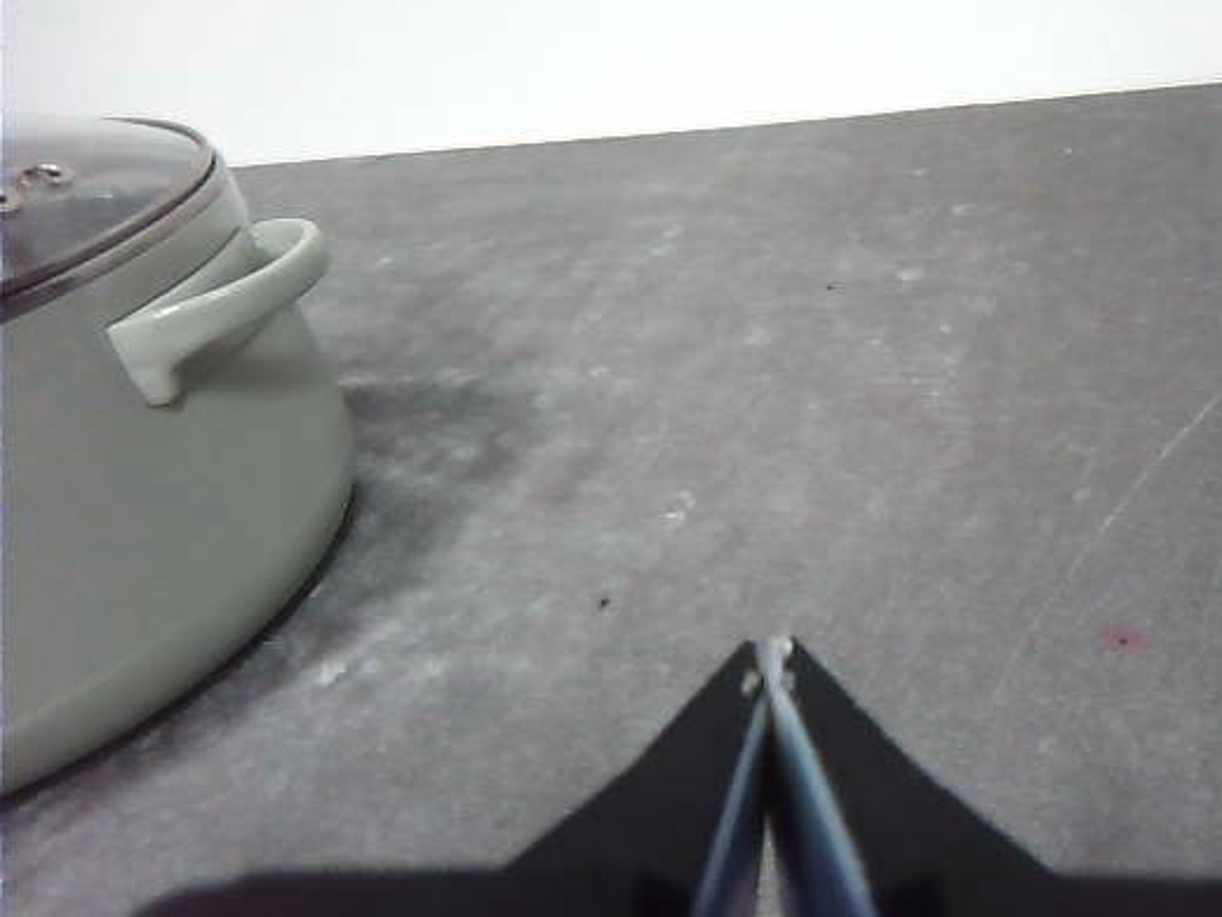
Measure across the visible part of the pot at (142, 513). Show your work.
Physical span ≈ 19.5 cm
Edge pixels: (177, 123), (177, 699)
Span in the image = 699 - 123 = 576 px
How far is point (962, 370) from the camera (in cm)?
43.0
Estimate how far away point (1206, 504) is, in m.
0.335
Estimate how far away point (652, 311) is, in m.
0.528
